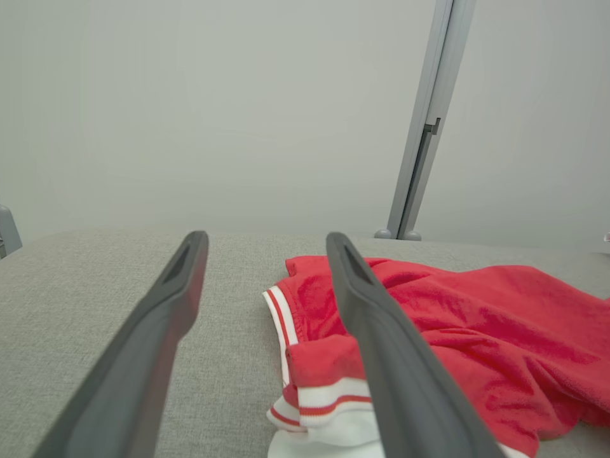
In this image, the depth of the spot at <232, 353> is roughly 25 centimeters.
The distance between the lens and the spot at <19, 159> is 68 centimeters.
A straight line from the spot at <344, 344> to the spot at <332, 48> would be 58 centimeters long.
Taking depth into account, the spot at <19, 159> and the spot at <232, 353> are 81 centimeters apart.
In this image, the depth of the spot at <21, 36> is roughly 55 centimeters.
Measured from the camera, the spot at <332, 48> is 59 centimeters away.
